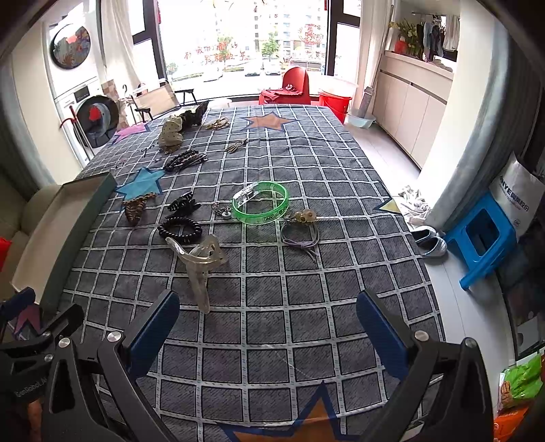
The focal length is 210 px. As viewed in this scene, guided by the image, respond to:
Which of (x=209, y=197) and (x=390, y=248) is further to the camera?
(x=209, y=197)

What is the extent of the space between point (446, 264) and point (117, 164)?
143.1cm

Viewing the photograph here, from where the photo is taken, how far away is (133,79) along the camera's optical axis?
4.466 ft

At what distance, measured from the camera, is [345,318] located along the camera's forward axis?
189mm

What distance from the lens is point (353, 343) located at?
0.171m

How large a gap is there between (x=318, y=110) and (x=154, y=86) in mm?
1745

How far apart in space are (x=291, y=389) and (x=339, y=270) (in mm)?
136

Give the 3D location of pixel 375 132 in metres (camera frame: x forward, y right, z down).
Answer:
(1.715, 1.091, -1.001)

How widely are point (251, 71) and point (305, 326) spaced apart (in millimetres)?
2321

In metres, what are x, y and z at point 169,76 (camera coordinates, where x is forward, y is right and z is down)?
(1.611, -1.046, -1.683)

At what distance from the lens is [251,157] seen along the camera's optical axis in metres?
0.370

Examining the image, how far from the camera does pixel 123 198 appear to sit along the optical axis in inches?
12.57

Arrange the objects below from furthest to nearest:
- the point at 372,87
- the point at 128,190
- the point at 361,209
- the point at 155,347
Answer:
the point at 372,87
the point at 128,190
the point at 361,209
the point at 155,347

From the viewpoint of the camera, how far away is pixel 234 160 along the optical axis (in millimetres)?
366

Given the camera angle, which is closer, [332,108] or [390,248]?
[390,248]

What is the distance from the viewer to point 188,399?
5.45 inches

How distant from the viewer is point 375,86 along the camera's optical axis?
1.484 meters
